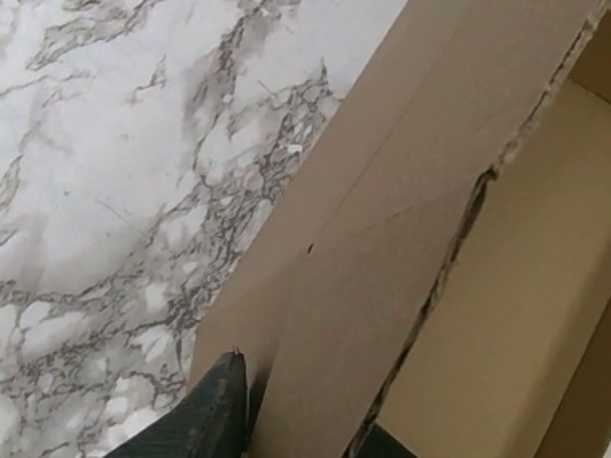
How far are the point at 541,439 and the point at 529,290 from each other? (in centimeters) 8
how far is the point at 92,121 from the point at 274,97 in real life
(in centimeters) 10
Looking at this photo, what's the depth of the point at 529,290? (in centimeters) 38
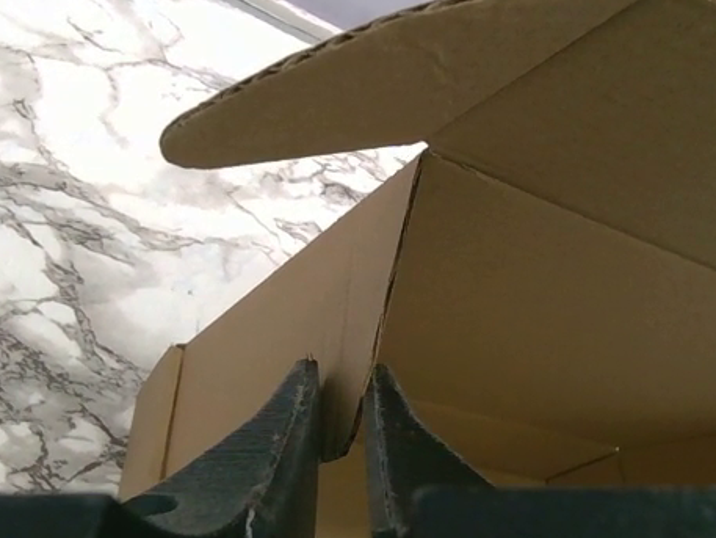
How far are the point at 638,455 and the point at 632,303 from each other? (in centimeters) 20
how far is the point at 372,422 from the point at 384,273 in real life
(in centimeters) 4
Looking at this photo, what's the depth of the point at 290,455? (in centimeters) 9
